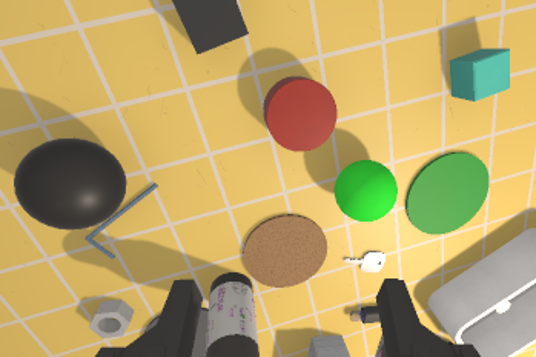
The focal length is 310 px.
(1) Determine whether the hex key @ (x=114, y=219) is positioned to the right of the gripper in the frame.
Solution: No.
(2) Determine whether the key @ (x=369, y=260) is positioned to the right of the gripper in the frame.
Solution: Yes.
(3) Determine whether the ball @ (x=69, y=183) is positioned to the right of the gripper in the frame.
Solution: No.
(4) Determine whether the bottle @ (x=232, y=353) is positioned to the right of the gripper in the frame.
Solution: No.
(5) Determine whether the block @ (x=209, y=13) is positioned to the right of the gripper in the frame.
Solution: No.
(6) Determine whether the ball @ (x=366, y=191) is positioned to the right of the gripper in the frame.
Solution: Yes.
